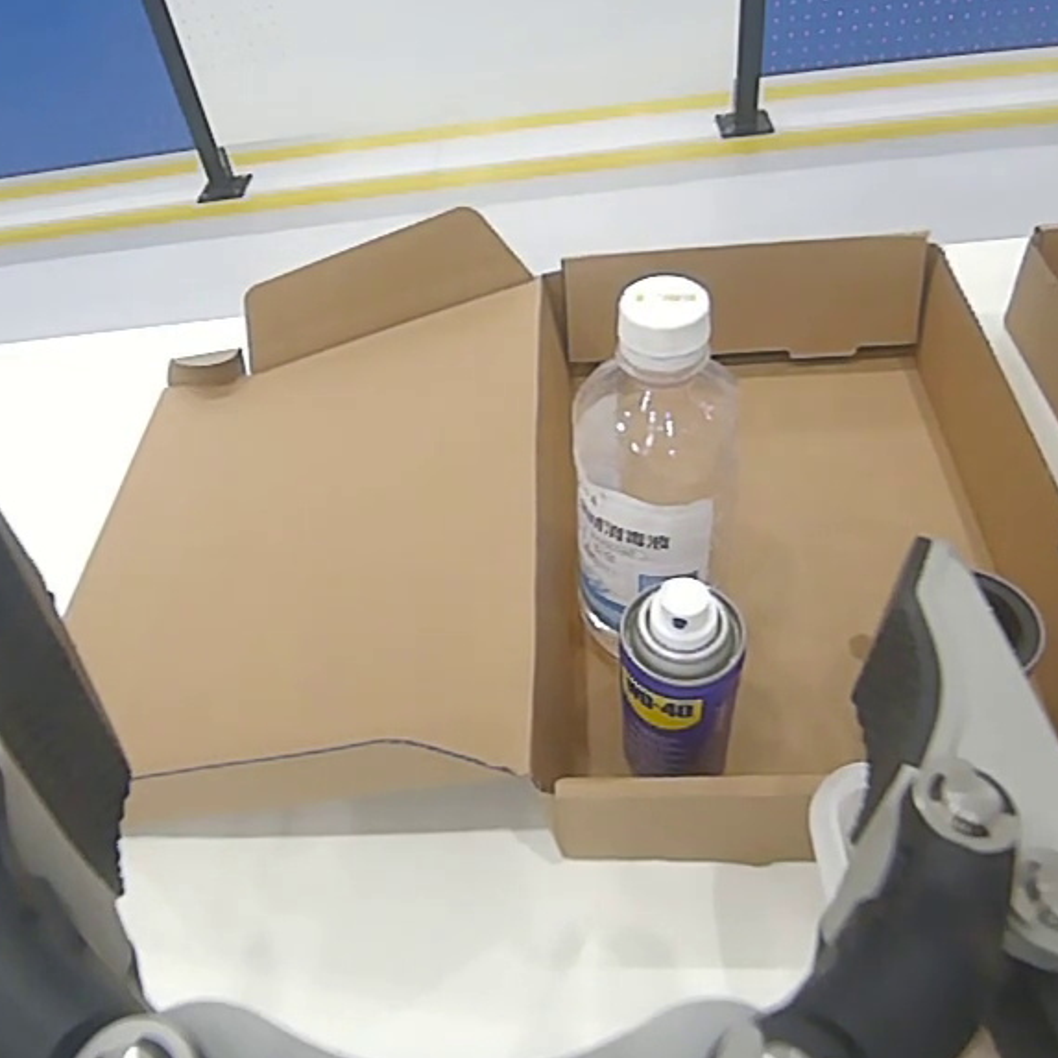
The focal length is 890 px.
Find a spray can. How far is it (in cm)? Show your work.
Location: (684, 636)
Edge pixels: (621, 676), (739, 676)
Size in pixels = 739 - 621 = 118 px
True size ~ 4.0 cm
Distance from the camera = focal length * true size / size in pixels = 890 * 4.0 / 118 = 30.2 cm
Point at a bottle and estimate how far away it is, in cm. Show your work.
Location: (660, 412)
Edge pixels: (575, 462), (733, 462)
Size in pixels = 733 - 575 = 158 px
True size ~ 5.7 cm
Distance from the camera = focal length * true size / size in pixels = 890 * 5.7 / 158 = 32.1 cm
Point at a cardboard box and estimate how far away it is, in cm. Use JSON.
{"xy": [322, 595], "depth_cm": 41.5}
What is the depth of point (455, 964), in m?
0.335
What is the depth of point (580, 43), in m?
2.275
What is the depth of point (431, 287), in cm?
52.9
